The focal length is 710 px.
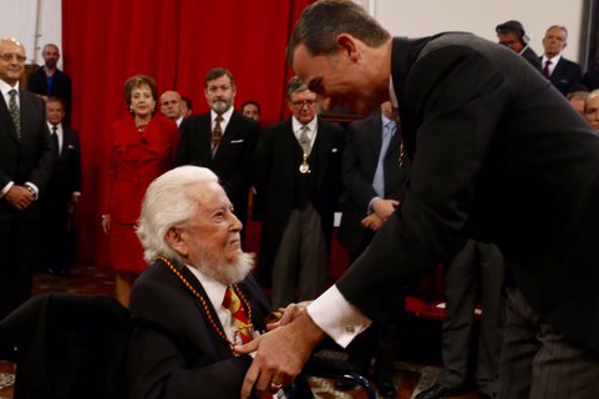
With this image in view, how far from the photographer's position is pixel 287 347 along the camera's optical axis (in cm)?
130

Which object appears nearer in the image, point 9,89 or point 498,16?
point 9,89

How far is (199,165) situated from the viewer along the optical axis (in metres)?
4.19

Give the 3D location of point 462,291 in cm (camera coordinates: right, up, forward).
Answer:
(83, -46, 359)

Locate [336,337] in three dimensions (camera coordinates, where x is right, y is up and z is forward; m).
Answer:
(0.07, -0.25, 1.26)

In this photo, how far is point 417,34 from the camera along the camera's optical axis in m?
6.08

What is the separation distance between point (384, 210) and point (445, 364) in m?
0.85

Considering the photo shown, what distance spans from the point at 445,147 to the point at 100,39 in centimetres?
640

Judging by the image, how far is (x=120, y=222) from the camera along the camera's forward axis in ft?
13.7

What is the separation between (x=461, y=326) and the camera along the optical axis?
358cm

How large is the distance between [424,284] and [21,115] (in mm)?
2579

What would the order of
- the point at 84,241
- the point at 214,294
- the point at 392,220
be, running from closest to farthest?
the point at 392,220 → the point at 214,294 → the point at 84,241

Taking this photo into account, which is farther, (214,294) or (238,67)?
(238,67)

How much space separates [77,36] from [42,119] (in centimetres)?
362

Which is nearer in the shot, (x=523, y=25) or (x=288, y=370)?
(x=288, y=370)

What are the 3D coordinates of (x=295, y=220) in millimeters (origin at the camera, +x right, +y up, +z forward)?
(-21, -116, 3966)

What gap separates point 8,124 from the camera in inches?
142

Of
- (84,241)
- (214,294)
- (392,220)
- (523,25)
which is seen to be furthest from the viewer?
(84,241)

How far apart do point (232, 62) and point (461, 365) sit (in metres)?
3.93

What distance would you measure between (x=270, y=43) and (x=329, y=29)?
5.14m

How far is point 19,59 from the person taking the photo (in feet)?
11.9

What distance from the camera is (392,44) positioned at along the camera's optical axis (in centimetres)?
137

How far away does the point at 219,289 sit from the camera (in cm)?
186
